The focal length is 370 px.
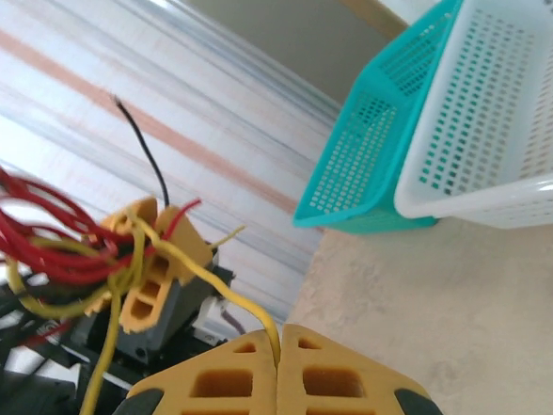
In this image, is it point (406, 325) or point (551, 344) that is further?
point (406, 325)

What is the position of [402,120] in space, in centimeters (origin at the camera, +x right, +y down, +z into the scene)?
(23.1, -15.8, 67.6)

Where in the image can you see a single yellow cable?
(243, 301)

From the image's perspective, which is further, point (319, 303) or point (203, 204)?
point (203, 204)

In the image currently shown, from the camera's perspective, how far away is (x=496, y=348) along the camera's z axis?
311 mm

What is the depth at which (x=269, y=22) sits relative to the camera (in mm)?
767

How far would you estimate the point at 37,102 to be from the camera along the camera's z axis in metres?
0.679

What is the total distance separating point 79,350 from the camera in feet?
0.630

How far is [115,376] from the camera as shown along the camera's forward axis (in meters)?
0.188

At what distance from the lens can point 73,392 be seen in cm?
25.0

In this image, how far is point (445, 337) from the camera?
362 millimetres

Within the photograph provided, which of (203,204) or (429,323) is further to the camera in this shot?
(203,204)

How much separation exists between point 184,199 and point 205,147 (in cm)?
12.0

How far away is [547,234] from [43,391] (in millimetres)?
409

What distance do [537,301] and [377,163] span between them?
0.407 meters

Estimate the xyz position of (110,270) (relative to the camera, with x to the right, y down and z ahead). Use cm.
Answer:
(-7.4, 2.8, 16.4)

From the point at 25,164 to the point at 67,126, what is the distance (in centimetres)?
9.8

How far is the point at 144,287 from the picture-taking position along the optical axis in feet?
0.611
